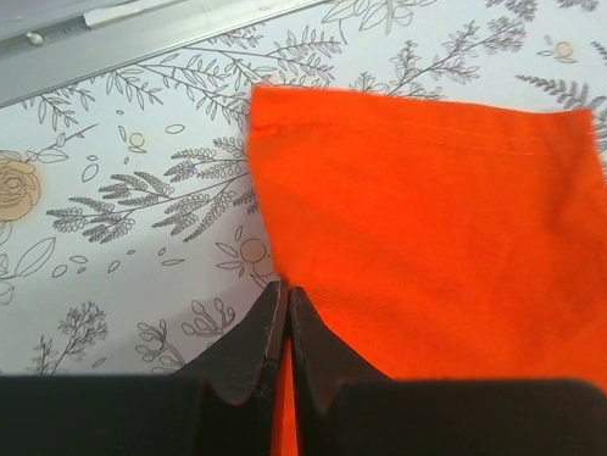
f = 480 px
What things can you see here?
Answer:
An orange-red cloth, a leaf-patterned surface, a grey metallic strip and dark gripper fingers.
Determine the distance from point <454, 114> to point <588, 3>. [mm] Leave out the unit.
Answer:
93
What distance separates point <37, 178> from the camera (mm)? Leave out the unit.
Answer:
193
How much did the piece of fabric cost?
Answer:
I can't tell its price from a photo.
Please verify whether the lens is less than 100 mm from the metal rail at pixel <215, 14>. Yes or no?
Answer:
No
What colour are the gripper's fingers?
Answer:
The gripper's fingers are black.
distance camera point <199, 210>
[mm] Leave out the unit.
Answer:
199
